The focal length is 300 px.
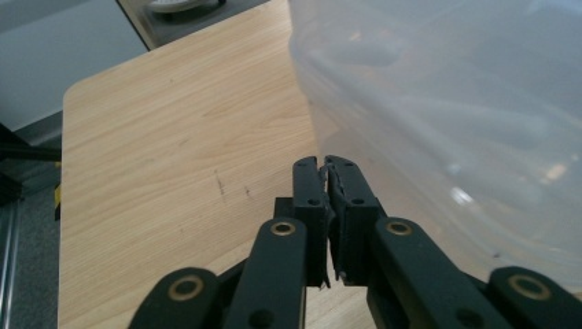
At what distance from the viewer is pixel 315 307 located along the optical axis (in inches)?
7.83

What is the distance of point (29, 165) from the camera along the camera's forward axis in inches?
48.37

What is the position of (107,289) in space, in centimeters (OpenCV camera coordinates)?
(-14.5, 9.9, 23.3)

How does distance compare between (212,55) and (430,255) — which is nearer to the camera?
(430,255)

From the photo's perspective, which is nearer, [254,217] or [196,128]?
[254,217]

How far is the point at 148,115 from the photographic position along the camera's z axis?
0.347 meters

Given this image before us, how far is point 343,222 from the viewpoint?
0.079 metres

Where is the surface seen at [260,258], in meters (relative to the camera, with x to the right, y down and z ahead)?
(-0.006, 0.019, 0.061)

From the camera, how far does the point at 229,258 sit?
0.230 metres

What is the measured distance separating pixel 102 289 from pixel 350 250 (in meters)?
0.239

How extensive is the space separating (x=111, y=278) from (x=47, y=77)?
4.466 feet

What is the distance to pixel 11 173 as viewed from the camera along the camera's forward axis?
47.95 inches

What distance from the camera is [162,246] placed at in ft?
0.807

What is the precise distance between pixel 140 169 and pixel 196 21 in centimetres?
168.5

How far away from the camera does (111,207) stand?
27.8 centimetres

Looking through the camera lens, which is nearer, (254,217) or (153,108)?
(254,217)

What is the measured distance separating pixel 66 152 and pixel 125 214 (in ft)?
0.439
